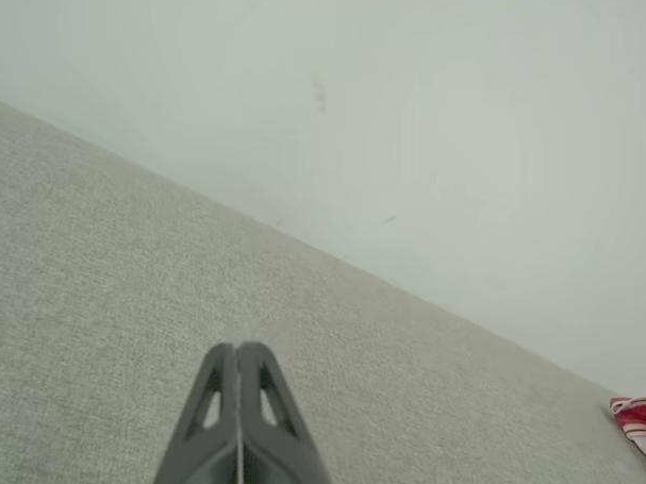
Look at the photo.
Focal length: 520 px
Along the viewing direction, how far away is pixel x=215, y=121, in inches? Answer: approximately 23.7 in
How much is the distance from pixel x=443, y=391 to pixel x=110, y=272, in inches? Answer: approximately 8.8 in
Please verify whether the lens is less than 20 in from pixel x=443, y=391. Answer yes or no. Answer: yes
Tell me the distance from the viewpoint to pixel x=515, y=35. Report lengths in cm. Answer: approximately 62.5 cm
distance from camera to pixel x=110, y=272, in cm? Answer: approximately 24.8 cm
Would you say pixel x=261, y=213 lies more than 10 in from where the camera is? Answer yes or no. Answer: yes
